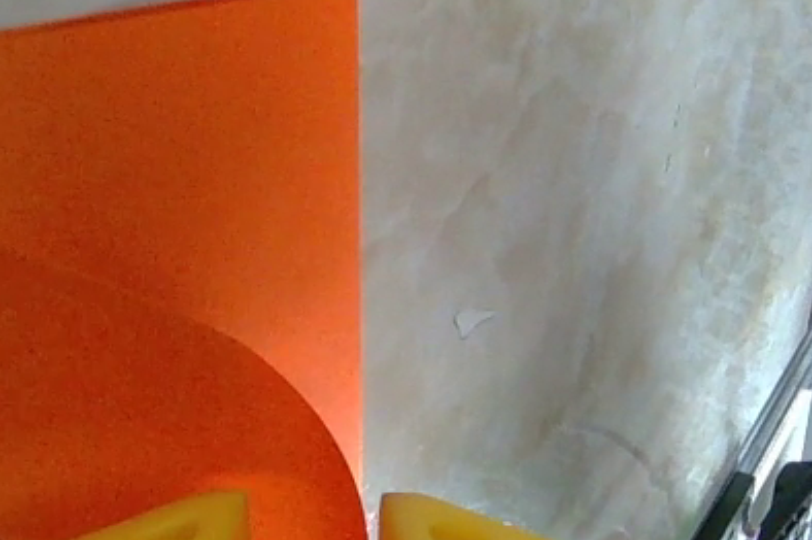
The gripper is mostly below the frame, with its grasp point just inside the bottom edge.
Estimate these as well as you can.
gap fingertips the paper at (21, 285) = 43mm
